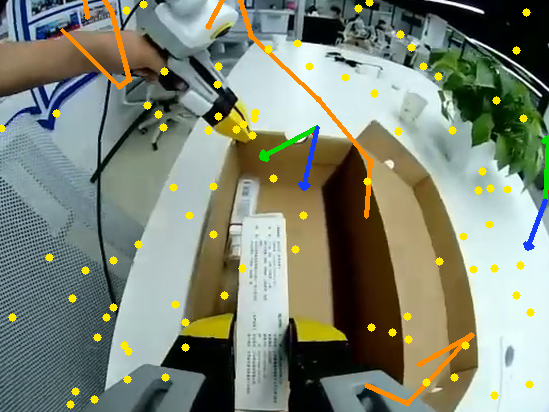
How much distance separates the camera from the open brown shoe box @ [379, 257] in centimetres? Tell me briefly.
It's about 18.5 cm away.
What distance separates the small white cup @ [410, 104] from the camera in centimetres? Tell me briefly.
It's roughly 48.5 cm from the lens.
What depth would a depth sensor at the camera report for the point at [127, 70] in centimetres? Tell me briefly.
Around 16.8 cm.
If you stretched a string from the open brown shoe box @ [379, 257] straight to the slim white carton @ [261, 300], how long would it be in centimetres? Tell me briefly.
Estimated: 12.6 cm.
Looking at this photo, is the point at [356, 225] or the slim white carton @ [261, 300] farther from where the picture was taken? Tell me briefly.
The point at [356, 225] sits farther back.
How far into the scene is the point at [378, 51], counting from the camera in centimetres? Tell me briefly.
Depth: 399.8 cm.
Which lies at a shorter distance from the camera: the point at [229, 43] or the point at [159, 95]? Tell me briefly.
Looks like the point at [159, 95].
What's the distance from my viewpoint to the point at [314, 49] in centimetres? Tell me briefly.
Depth: 101.9 cm.
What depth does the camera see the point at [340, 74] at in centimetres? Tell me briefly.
About 72.3 cm from the camera.
